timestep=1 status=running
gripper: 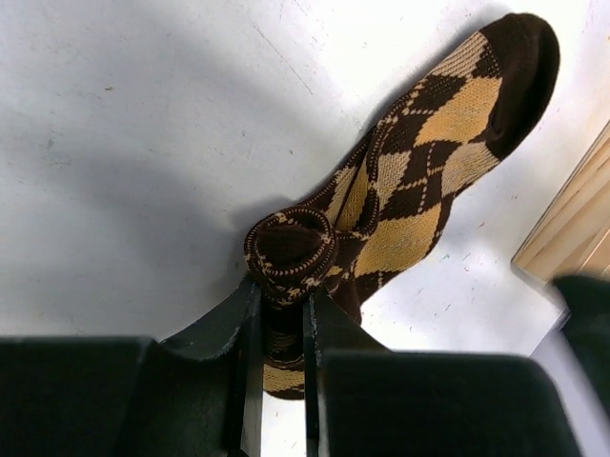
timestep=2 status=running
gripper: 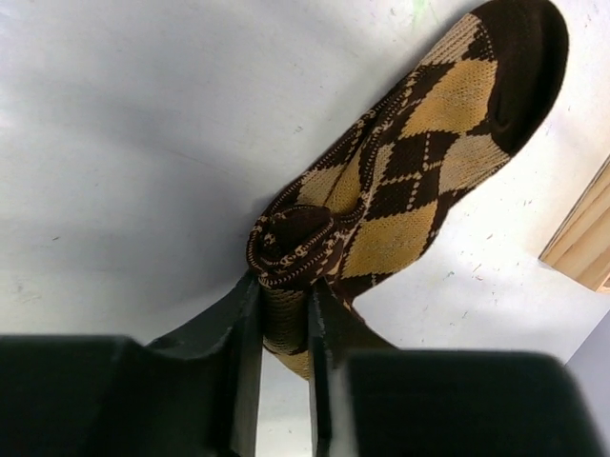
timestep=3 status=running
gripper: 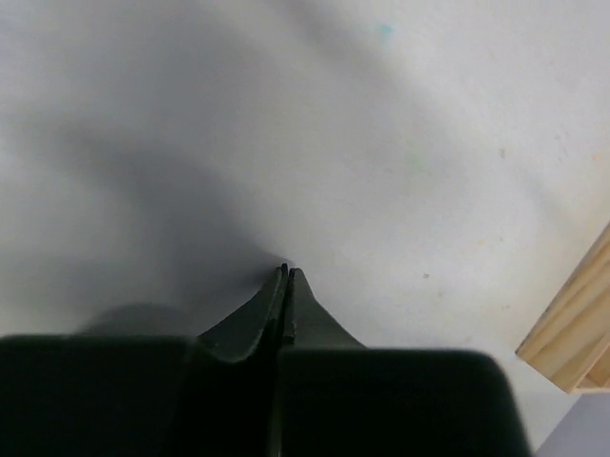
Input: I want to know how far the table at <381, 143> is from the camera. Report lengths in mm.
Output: Approx. 148 mm.
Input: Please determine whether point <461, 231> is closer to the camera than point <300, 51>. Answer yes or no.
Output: No.
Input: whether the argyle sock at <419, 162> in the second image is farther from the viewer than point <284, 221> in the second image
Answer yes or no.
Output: Yes.
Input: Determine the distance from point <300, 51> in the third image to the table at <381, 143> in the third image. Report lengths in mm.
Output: Approx. 51 mm.
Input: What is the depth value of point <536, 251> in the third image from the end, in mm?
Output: Approx. 340 mm.
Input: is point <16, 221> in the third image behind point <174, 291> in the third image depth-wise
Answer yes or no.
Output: No.
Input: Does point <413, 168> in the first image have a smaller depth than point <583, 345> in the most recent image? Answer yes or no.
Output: Yes.
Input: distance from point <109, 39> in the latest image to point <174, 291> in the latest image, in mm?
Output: Approx. 79 mm.
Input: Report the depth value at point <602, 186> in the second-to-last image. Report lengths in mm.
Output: Approx. 302 mm.
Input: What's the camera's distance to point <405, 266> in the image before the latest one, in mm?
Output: Approx. 180 mm.
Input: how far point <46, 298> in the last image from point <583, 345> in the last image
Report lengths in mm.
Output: Approx. 374 mm.
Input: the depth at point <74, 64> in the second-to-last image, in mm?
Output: Approx. 99 mm.
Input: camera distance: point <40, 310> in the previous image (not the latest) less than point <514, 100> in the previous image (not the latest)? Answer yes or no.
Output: Yes.
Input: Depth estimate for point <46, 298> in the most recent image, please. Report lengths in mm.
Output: Approx. 110 mm.
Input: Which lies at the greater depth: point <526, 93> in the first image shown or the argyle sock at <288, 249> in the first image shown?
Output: Point <526, 93> in the first image shown.
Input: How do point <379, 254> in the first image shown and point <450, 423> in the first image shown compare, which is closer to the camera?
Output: Point <450, 423> in the first image shown.
